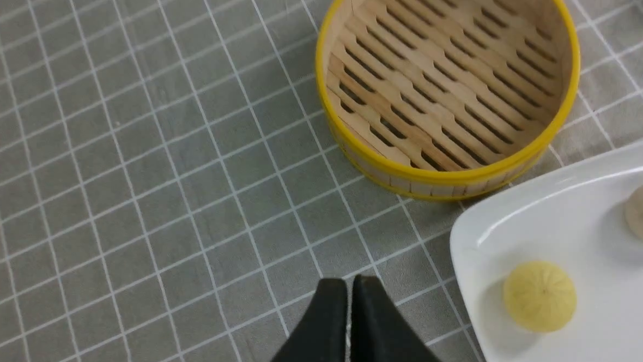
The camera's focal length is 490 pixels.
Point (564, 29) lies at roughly 0.428 meters from the camera.
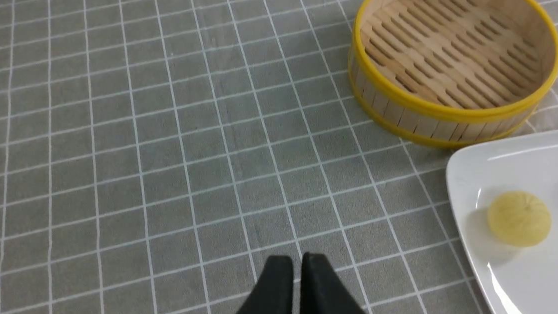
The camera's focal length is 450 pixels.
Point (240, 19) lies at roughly 0.611 meters from the camera.
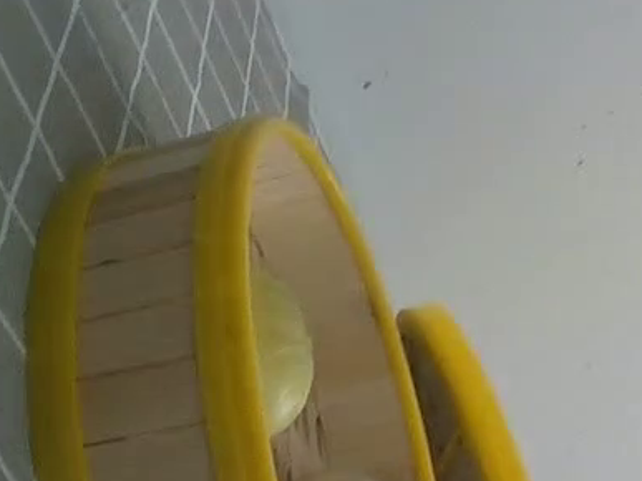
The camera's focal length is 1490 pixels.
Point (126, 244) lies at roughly 0.443 meters from the camera.
